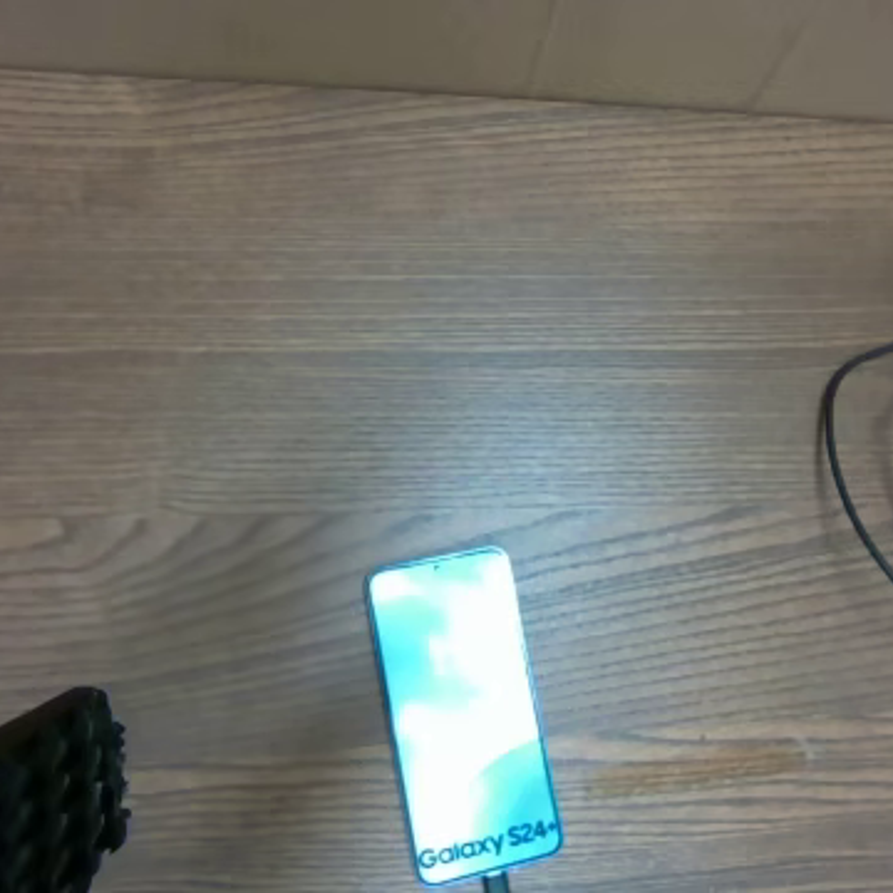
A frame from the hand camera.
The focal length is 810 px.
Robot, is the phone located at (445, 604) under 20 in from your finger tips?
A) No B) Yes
B
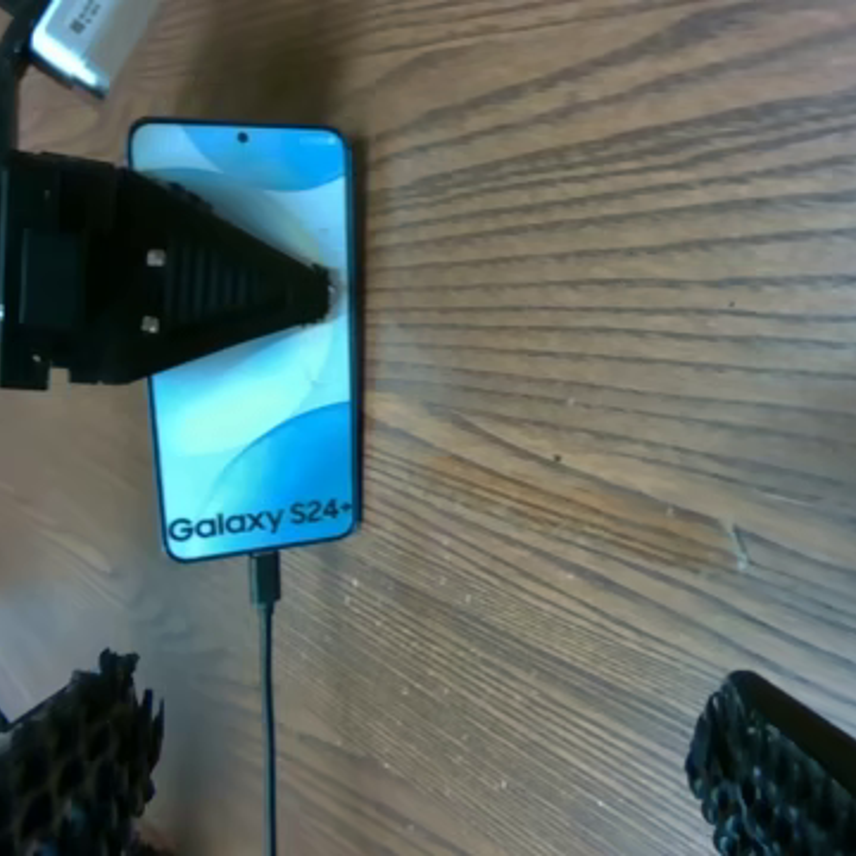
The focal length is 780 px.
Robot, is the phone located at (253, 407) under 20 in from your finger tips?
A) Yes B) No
A
